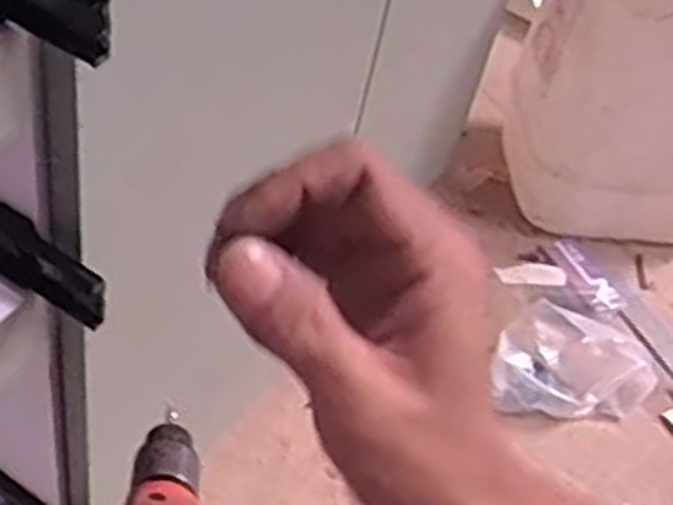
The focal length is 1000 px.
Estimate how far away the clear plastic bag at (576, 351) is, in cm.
99.6
